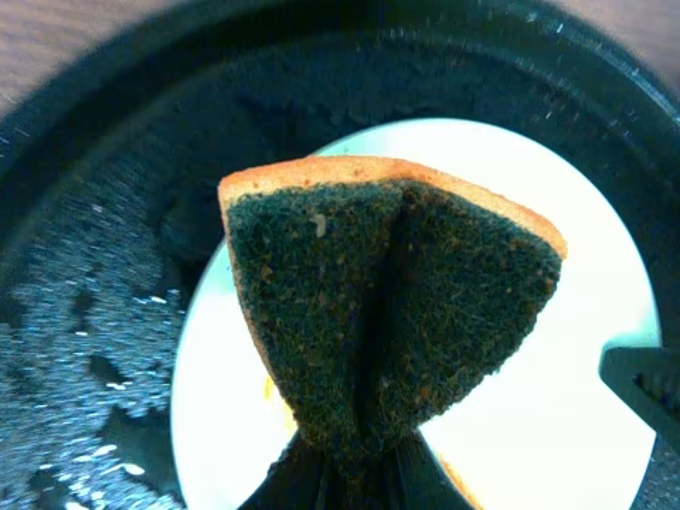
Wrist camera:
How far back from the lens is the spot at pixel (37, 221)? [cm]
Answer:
Around 14.7 cm.
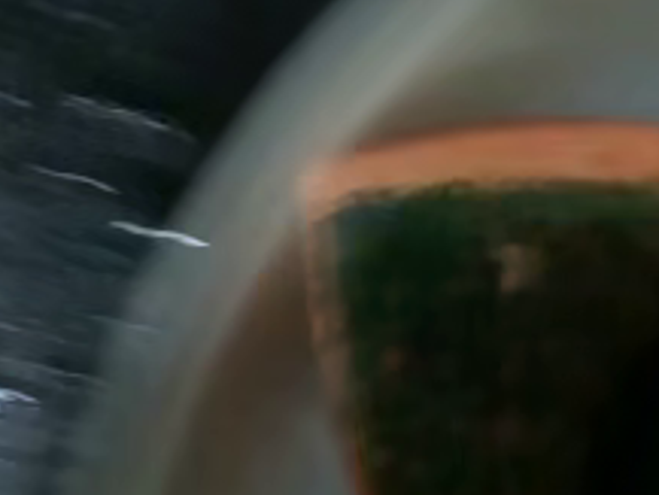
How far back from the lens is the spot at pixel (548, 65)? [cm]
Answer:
Around 9.2 cm.
